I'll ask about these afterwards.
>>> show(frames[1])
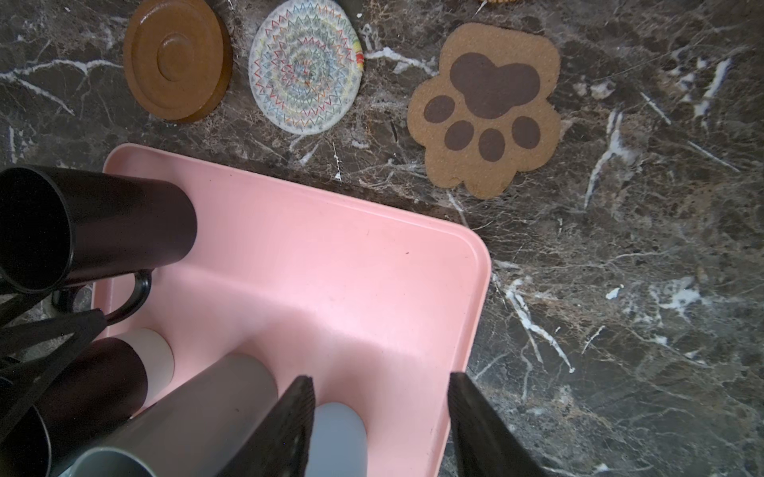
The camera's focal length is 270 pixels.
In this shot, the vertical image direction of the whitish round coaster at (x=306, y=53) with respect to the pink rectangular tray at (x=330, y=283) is up.
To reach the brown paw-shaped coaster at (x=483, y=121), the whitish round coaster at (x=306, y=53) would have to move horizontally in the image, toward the right.
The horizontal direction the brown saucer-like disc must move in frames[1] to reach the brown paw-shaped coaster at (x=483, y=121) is right.
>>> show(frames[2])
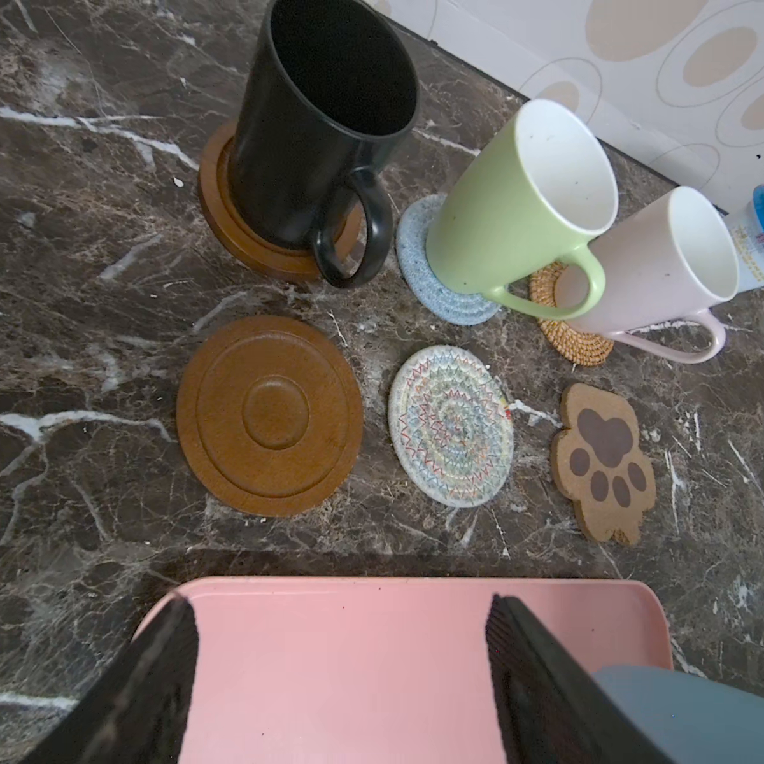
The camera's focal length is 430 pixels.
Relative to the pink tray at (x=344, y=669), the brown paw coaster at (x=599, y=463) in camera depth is farther.
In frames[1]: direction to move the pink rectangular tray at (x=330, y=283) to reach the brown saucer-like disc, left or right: left
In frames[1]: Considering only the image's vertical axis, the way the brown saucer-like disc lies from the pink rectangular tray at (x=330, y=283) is up.
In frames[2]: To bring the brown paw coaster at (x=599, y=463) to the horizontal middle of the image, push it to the left.
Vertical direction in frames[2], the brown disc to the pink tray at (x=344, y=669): down.
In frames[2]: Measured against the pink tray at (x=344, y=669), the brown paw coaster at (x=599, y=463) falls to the right in the image.
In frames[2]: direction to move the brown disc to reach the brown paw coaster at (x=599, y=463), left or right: right
